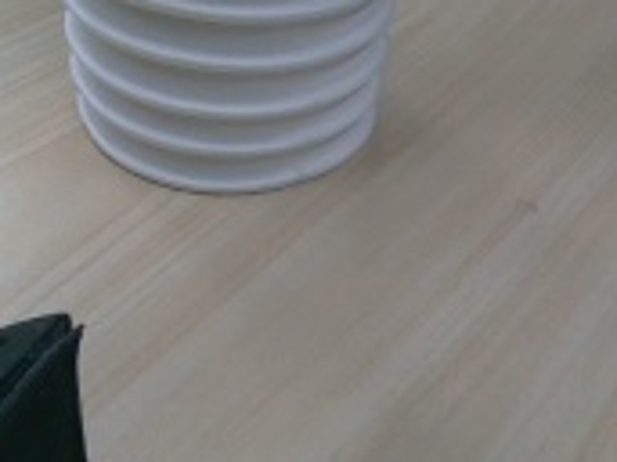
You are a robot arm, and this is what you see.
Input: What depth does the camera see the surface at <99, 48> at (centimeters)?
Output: 19.5 centimeters
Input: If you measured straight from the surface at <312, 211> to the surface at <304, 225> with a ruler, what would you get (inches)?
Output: 0.2 inches
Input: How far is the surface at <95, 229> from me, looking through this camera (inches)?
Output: 7.7 inches
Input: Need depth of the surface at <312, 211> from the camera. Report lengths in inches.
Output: 8.2 inches
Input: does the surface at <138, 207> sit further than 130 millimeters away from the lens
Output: yes
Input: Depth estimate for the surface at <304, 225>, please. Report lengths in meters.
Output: 0.203 meters
